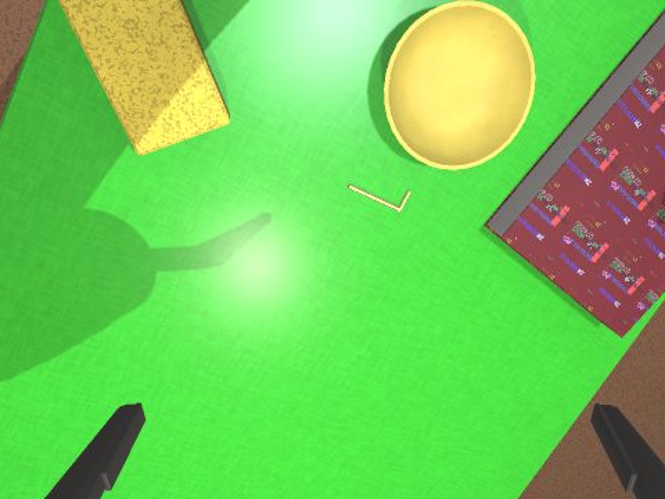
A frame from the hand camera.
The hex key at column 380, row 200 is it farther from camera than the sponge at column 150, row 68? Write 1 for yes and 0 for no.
1
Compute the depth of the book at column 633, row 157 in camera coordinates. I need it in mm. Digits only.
384
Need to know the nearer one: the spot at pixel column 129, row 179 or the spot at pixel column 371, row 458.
spot at pixel column 129, row 179
